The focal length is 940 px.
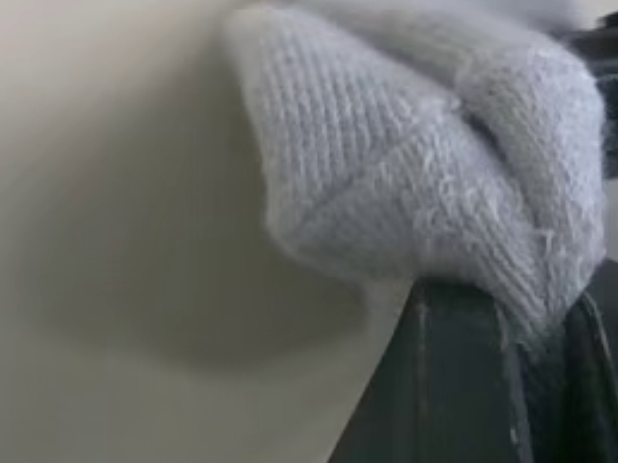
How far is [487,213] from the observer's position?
77 millimetres

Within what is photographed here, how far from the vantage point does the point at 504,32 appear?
89 mm

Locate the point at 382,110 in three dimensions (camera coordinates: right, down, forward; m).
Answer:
(0.007, -0.011, 0.084)

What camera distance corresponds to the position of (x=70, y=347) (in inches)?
4.60

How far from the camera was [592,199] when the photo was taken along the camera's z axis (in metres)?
0.079

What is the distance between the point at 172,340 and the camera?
0.412 ft

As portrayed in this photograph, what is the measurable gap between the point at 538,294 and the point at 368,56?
0.030 metres

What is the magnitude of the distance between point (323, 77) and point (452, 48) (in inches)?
0.50

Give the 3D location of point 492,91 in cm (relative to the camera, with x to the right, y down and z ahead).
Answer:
(1.6, -1.2, 8.2)

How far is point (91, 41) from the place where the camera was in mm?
126

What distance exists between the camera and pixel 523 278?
0.247 ft

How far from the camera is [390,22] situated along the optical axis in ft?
0.320

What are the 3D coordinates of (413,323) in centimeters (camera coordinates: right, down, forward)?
(0.8, 0.7, 7.3)

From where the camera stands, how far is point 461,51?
8.7cm
